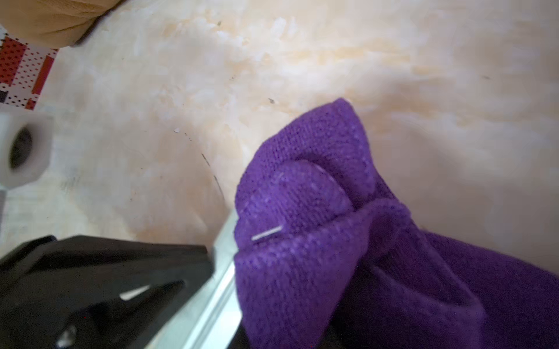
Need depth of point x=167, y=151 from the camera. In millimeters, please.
185 millimeters

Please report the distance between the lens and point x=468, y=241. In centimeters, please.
9.6 centimeters

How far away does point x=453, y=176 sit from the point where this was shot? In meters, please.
0.102 meters

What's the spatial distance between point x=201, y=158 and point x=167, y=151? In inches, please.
1.7 inches

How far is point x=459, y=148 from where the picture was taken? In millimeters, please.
102 millimeters

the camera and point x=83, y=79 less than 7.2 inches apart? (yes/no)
no

